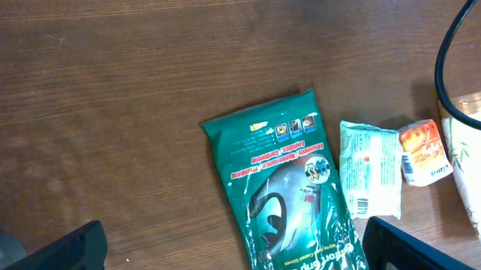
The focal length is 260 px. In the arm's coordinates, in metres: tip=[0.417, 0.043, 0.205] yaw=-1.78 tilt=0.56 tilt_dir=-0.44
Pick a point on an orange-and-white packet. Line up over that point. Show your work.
Orange-and-white packet: at (425, 164)
Where the gripper would land: (209, 186)
Error right in the image ≈ 0.270 m
Error up in the image ≈ 0.029 m
Image right, in the arm's axes = (cos(yaw), sin(yaw)) = (cos(-1.78), sin(-1.78)) = (-0.208, -0.978)
Image up, in the arm's axes = (-sin(yaw), cos(yaw)) = (0.978, -0.208)
Move = error right · image right + error up · image up = 0.270 · (-0.208, -0.978) + 0.029 · (0.978, -0.208) = (-0.028, -0.270) m
New position = tip + move = (0.417, 0.043) + (-0.028, -0.270) = (0.389, -0.227) m
Distance to move = √((-0.028)² + (-0.270)²) = 0.271 m
Already lined up (within 0.02 m)? 0.271 ≥ 0.02, so no
